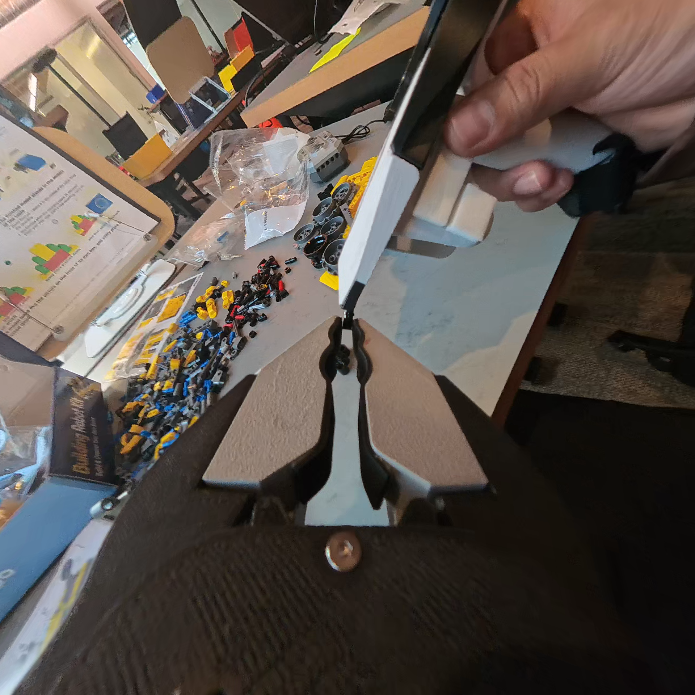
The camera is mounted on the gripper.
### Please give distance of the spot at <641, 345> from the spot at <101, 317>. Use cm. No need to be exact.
116 centimeters or so.

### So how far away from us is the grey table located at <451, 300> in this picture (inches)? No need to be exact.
Somewhere near 8 inches.

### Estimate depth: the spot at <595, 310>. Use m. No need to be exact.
Looks like 0.79 meters.

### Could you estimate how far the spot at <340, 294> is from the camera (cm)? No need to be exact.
I'd estimate 14 centimeters.

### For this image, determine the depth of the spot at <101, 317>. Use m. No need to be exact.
Somewhere near 0.61 meters.

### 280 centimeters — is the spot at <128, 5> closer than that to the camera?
Yes

